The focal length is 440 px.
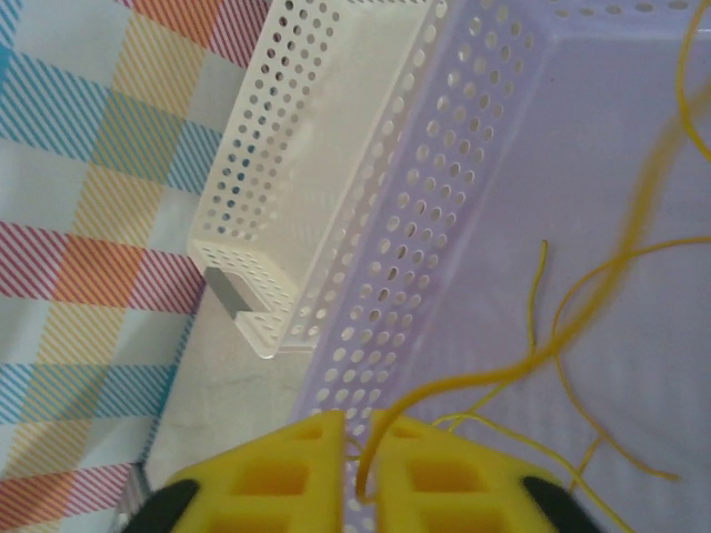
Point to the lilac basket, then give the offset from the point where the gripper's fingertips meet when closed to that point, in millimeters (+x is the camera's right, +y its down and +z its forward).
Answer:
[444,255], offset (63, -43, 203)

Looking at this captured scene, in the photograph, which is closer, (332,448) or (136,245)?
(332,448)

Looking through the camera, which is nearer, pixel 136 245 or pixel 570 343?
pixel 570 343

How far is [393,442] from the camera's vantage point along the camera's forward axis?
0.246 ft

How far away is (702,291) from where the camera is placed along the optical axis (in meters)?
0.199

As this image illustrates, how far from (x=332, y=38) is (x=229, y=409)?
0.408m

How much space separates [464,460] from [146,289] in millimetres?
601

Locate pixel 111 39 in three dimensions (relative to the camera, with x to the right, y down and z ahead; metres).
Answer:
(-0.259, -0.249, 0.470)

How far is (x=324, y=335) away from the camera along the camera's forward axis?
0.262 m

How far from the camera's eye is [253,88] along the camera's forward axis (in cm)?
41.1

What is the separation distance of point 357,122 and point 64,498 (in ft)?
2.212

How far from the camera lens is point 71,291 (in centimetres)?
53.6

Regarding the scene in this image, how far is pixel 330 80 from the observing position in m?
0.437

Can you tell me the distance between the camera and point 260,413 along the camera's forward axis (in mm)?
445

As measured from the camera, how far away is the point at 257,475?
0.070m

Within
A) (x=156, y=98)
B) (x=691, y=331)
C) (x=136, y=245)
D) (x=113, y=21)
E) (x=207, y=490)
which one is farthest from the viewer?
(x=136, y=245)

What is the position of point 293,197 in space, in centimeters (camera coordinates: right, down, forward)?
(-5.9, -7.4, 45.6)

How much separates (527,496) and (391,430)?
27 mm

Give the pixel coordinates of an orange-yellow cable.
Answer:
[519,374]
